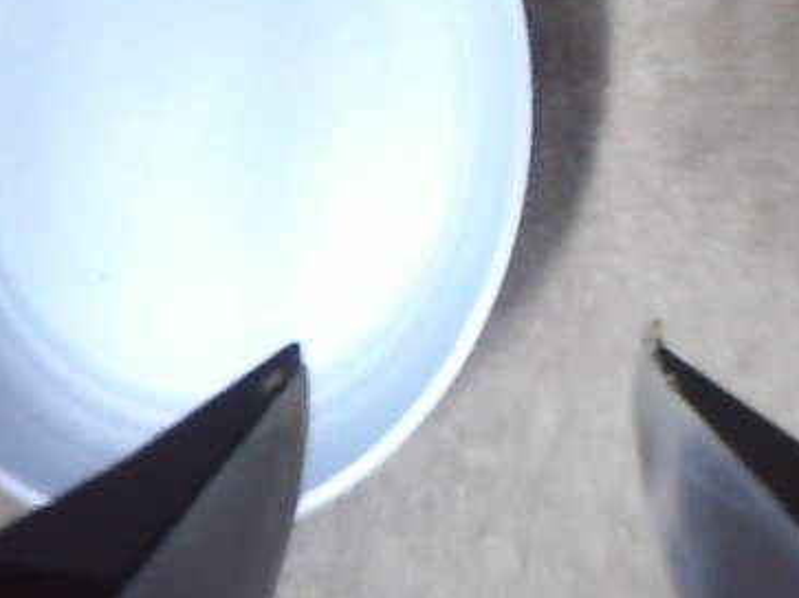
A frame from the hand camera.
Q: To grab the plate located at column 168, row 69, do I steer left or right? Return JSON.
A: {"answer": "left"}
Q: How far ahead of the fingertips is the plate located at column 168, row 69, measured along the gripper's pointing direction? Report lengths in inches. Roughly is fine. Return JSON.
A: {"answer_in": 6}
